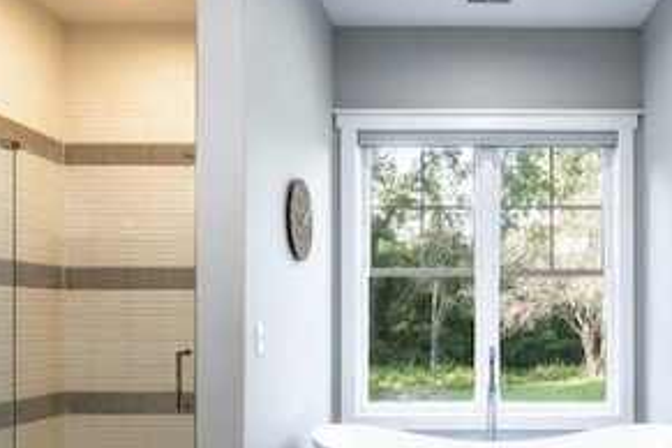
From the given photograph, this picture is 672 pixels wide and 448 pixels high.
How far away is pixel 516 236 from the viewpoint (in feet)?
13.5

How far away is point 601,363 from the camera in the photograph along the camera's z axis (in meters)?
3.87

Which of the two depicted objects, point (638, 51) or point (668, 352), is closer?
point (668, 352)

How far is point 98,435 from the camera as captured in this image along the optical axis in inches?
161

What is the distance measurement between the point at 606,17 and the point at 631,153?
78cm

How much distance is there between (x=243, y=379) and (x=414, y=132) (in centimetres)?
215

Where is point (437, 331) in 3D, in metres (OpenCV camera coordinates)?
(0.63, 0.66, 4.13)

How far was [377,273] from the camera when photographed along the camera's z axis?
422cm

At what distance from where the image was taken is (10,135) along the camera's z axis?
4.04 m

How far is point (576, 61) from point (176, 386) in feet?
9.74

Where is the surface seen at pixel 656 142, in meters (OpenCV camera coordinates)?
(1.77, -0.47, 3.56)

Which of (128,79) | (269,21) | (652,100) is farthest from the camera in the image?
(128,79)

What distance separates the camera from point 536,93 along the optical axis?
3999mm

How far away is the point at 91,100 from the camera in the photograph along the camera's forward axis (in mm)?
4422

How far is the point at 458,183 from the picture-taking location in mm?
4209

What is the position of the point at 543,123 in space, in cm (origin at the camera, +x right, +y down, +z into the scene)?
(124, -60, 398)

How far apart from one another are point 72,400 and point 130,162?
1.38 m

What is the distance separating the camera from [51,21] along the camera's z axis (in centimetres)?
441

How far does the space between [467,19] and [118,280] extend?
2469 mm

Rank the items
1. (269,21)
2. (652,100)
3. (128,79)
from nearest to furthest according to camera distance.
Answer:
(269,21), (652,100), (128,79)

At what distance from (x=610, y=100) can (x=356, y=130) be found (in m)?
1.52

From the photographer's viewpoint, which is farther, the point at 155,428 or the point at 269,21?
the point at 155,428
